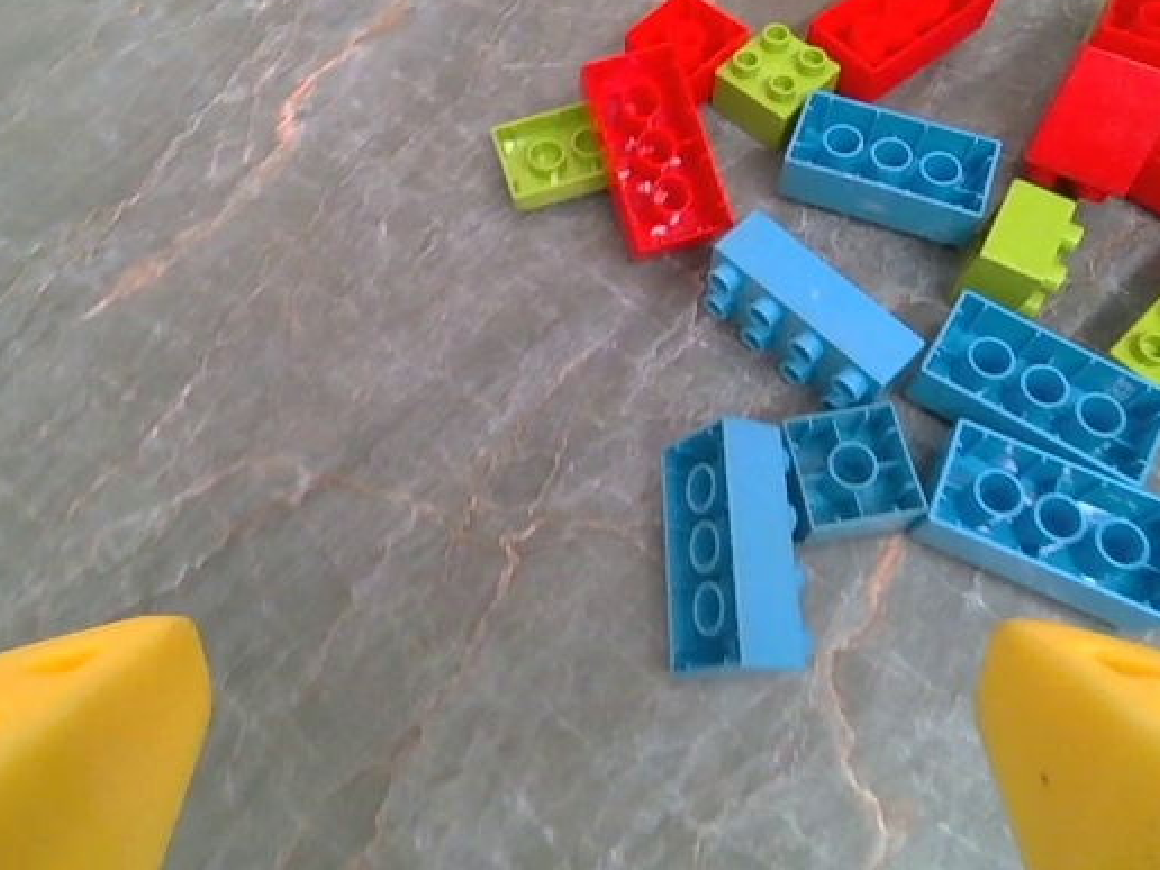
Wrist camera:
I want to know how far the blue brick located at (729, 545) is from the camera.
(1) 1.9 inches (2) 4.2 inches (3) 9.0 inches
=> 3
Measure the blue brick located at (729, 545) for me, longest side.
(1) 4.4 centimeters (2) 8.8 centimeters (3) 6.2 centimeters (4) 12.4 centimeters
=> 3
